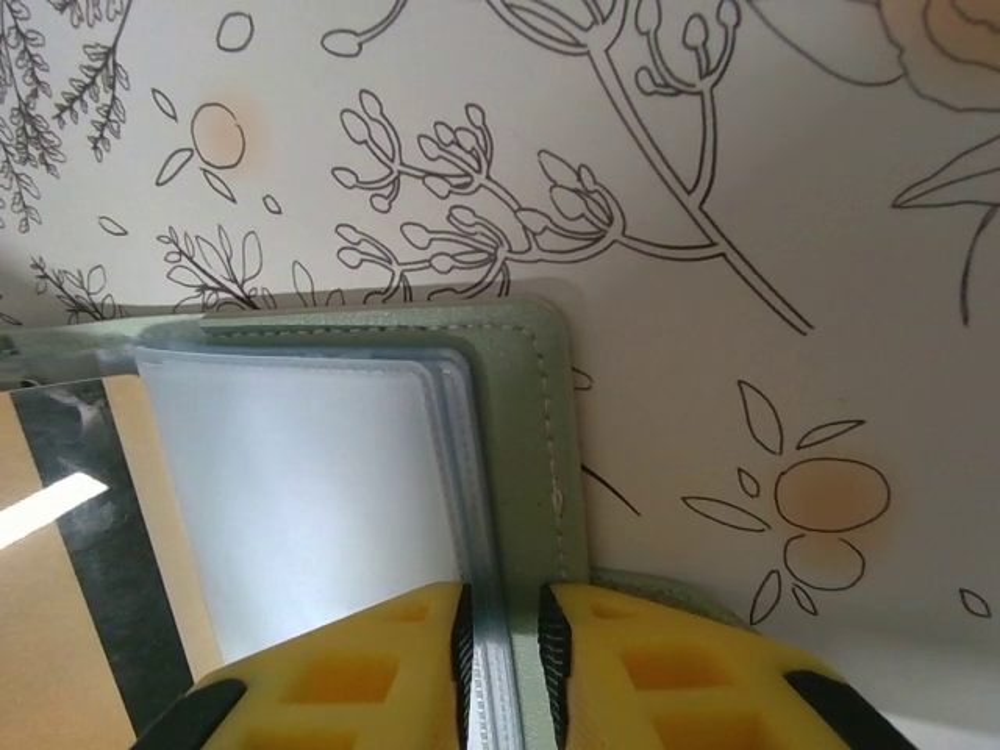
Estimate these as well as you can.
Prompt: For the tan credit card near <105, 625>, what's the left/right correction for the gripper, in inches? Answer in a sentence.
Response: The lateral offset of the tan credit card near <105, 625> from the gripper fingertips is 3.0 inches to the left.

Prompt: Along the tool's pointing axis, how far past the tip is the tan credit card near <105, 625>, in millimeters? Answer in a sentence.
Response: The approach-axis offset between the TCP and the tan credit card near <105, 625> is 13 millimeters.

